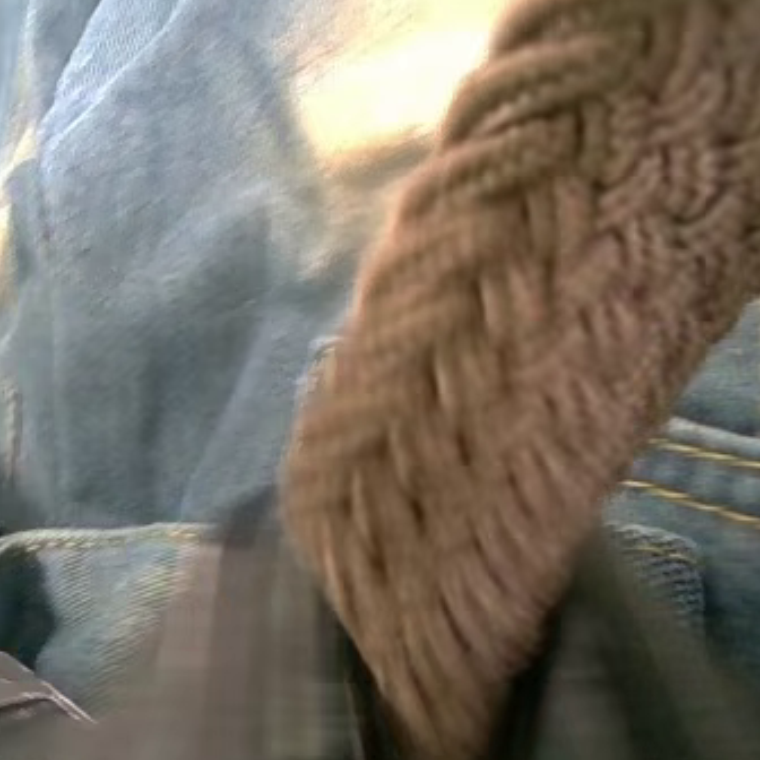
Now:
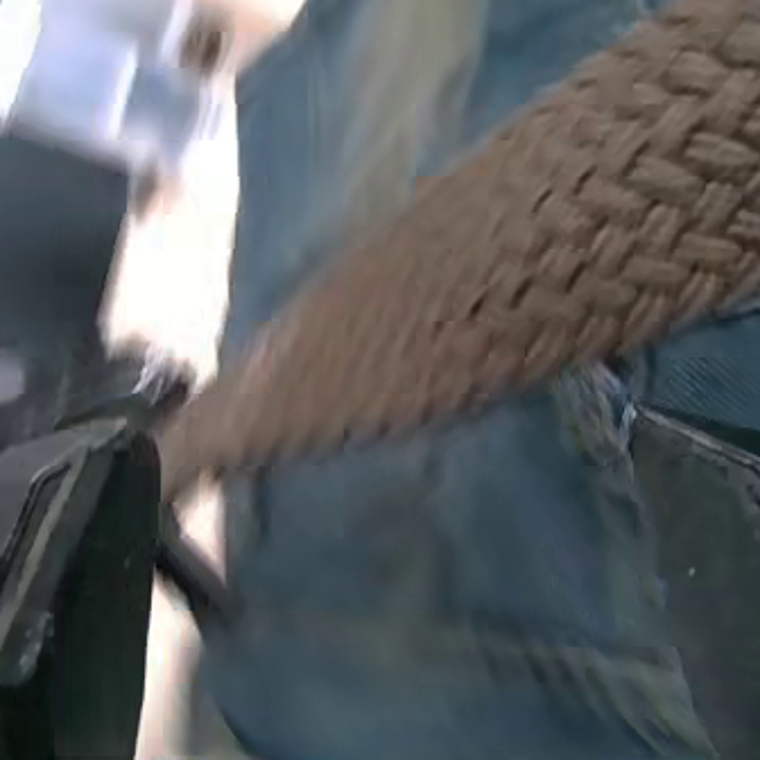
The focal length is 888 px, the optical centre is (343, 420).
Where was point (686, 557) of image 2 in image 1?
on the gripper
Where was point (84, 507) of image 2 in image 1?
on the gripper
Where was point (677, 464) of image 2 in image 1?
on the gripper
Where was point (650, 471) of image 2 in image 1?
on the gripper
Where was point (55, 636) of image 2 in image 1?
on the gripper
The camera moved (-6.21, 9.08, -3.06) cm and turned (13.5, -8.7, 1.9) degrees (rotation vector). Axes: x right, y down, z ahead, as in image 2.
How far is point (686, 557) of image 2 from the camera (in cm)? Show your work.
Match in image 1: it moves with the camera, so can't triangulate
Estimated depth ≈ 8.8 cm
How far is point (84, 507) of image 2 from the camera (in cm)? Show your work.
Match in image 1: it moves with the camera, so can't triangulate
Estimated depth ≈ 7.2 cm
